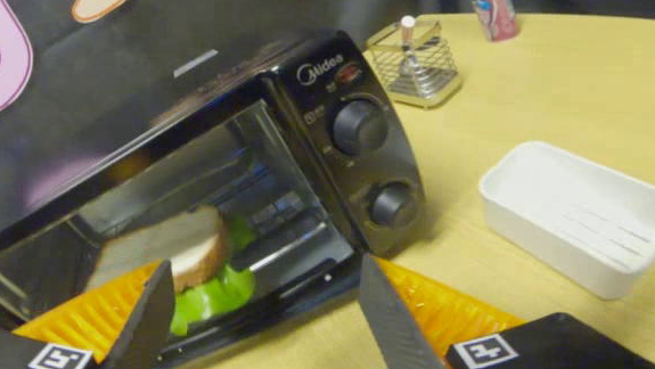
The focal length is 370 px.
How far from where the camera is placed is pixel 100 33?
522mm

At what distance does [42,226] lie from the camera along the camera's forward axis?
16.2 cm

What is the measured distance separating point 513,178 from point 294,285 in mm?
184

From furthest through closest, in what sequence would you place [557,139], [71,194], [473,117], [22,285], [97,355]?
[473,117], [557,139], [22,285], [71,194], [97,355]

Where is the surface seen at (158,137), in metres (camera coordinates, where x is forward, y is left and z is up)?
(0.172, 0.084, 0.025)

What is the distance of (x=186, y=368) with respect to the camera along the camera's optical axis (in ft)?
0.821

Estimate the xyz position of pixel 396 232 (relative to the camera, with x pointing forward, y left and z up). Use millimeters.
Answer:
(267, -51, -41)

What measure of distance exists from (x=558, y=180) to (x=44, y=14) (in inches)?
30.66

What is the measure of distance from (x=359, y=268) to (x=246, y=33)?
583mm

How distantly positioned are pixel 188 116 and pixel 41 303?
220 millimetres

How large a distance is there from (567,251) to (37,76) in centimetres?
78.5

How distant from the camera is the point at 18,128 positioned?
525 mm

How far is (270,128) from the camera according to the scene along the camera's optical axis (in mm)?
207

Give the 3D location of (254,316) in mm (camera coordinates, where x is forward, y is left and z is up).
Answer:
(250, 47, -110)

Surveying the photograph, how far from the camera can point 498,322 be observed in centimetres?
10.0

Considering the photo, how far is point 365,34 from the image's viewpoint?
761 millimetres

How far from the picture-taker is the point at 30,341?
64 millimetres

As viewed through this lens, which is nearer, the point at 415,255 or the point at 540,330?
the point at 540,330

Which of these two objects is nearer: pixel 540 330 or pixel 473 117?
pixel 540 330

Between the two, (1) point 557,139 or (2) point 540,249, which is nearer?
(2) point 540,249

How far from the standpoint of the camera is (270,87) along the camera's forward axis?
186 mm

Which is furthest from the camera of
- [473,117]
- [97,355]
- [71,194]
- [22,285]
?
[473,117]

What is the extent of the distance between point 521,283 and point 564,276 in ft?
0.109
